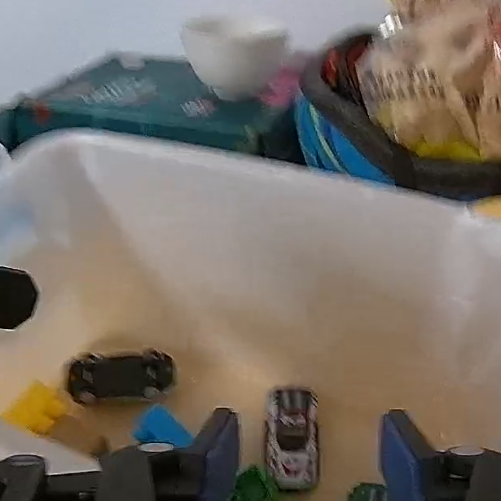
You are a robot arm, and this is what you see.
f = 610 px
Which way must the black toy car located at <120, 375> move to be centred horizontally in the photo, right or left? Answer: right
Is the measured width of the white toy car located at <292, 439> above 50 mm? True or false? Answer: False.
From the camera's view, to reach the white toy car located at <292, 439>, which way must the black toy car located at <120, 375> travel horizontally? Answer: right
